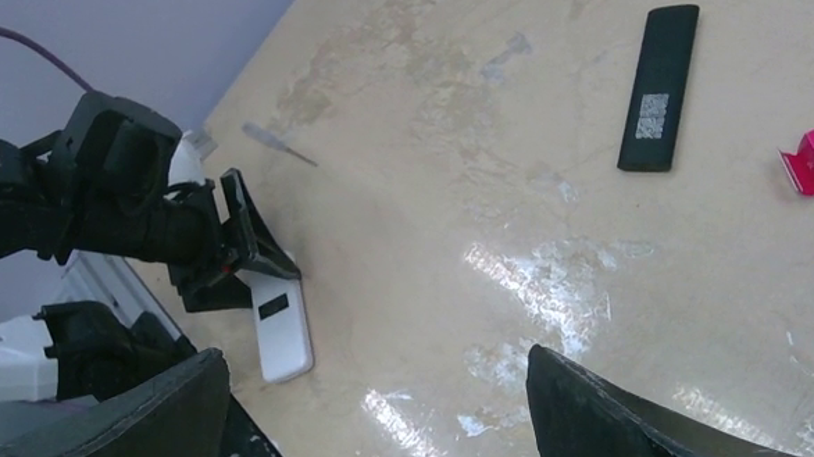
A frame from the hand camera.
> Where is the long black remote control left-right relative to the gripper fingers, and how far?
right by 23.8 cm
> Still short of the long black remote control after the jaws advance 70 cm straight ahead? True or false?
false
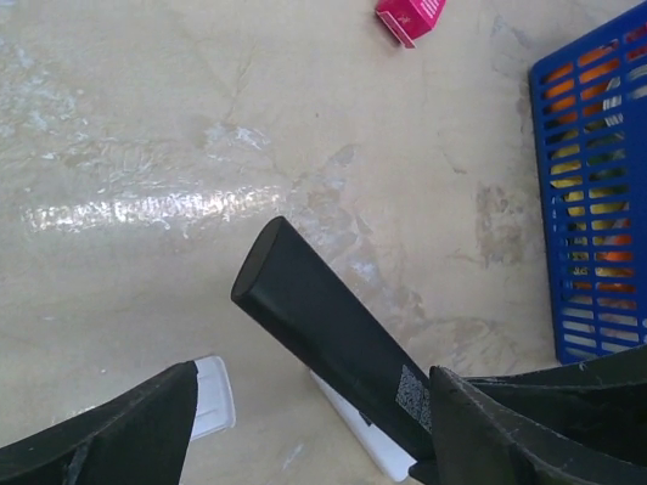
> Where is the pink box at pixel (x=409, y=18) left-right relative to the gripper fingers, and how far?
right by 6.6 cm
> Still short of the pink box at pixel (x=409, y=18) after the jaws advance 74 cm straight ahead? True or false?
false
